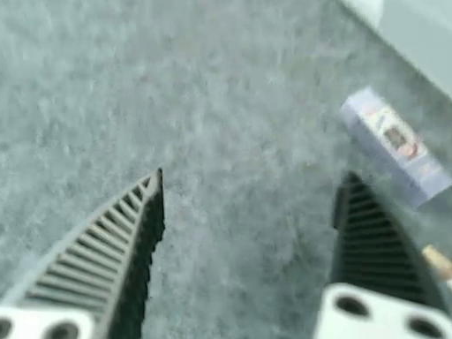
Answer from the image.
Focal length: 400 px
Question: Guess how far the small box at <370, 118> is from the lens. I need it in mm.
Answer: It's about 182 mm away.

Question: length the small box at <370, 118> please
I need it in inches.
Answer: close to 2.2 in

